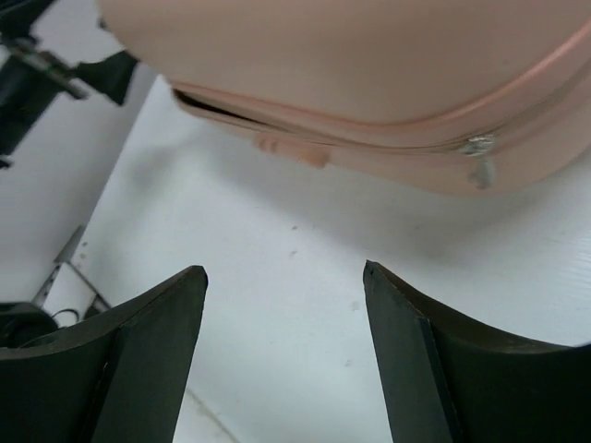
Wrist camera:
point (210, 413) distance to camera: 14.3 in.
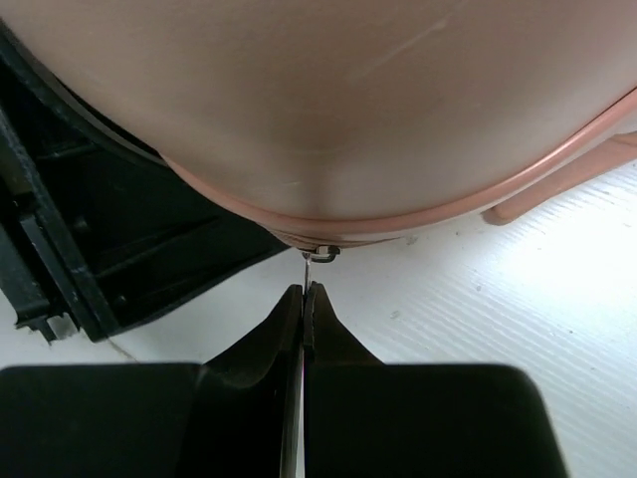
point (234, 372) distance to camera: 2.8 in.
